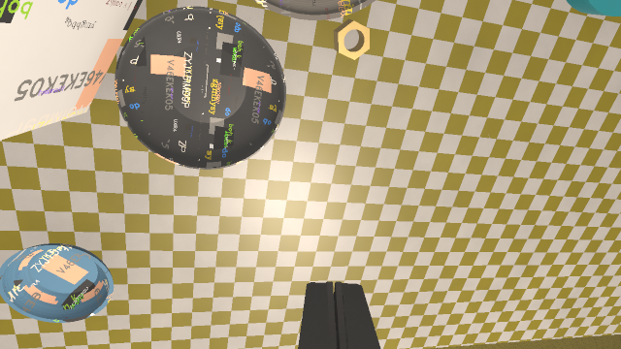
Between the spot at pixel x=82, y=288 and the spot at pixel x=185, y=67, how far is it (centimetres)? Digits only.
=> 23.6
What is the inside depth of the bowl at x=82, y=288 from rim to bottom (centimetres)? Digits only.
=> 1.9
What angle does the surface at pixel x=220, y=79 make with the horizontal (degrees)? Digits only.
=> 0
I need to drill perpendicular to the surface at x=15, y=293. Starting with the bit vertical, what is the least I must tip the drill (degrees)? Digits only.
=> 59
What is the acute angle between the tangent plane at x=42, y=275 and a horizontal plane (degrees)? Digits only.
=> 0
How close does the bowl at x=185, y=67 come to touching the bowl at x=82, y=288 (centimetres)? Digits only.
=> 11.6
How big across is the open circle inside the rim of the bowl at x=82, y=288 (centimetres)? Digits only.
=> 8.1
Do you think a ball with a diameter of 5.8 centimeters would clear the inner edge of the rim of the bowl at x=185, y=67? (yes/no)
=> yes
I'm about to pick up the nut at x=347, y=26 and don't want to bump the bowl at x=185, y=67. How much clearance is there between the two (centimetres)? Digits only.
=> 5.1
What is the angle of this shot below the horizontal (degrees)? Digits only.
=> 60
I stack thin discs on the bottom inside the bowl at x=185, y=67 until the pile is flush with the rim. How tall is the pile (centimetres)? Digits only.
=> 3.0
